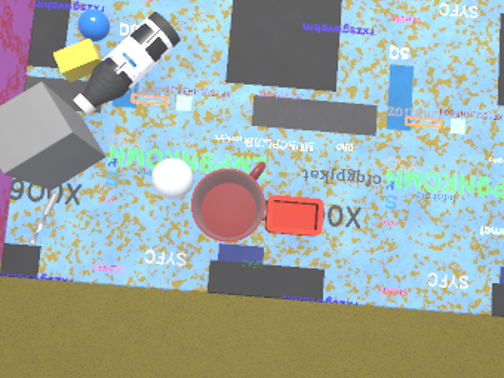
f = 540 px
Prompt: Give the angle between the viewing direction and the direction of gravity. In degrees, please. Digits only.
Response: 7

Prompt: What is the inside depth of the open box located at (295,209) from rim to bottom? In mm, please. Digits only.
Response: 27

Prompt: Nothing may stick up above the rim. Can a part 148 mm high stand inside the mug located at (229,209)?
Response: No

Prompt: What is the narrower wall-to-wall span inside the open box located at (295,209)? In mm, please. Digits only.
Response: 36

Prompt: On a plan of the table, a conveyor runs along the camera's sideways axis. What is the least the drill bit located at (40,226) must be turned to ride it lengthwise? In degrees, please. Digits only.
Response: 65

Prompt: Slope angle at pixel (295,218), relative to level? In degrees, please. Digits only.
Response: 0

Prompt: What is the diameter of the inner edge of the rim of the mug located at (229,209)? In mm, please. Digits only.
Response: 87

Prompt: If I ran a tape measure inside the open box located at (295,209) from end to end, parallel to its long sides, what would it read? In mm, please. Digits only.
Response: 62

